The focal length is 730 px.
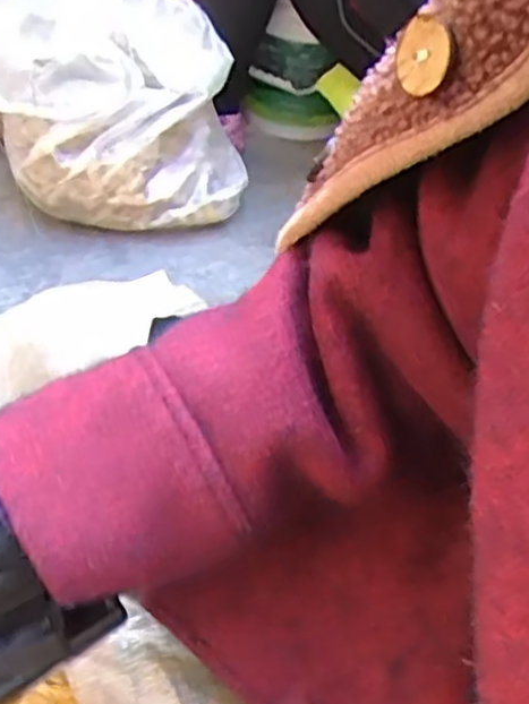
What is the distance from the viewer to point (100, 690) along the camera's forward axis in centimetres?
35.4

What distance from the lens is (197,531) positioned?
263 mm

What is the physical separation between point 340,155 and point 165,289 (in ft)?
0.689

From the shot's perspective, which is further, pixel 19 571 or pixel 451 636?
pixel 451 636

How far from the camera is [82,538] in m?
0.247

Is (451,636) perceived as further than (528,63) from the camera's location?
Yes

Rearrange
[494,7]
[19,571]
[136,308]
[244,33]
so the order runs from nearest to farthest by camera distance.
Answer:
[494,7] < [19,571] < [136,308] < [244,33]

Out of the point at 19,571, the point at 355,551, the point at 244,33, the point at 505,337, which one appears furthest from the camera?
the point at 244,33

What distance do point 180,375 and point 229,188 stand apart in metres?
0.978

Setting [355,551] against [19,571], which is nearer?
[19,571]

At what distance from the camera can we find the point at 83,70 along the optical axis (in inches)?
44.72

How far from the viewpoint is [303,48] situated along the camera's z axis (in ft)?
4.473

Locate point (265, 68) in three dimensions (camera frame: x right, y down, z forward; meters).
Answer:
(0.002, -0.498, 1.391)

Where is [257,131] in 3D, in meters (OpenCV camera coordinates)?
(-0.013, -0.395, 1.406)

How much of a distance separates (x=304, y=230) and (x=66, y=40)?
940mm

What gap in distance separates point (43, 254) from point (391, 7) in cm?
60.4

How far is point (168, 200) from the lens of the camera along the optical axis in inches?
46.74

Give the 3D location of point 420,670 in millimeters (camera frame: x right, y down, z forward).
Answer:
(67, 137, 297)

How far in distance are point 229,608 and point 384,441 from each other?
134 mm

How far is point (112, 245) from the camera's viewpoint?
3.764 ft

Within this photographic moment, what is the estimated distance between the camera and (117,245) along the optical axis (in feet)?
3.753

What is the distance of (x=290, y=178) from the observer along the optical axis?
133.2 cm

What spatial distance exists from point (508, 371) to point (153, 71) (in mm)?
1116
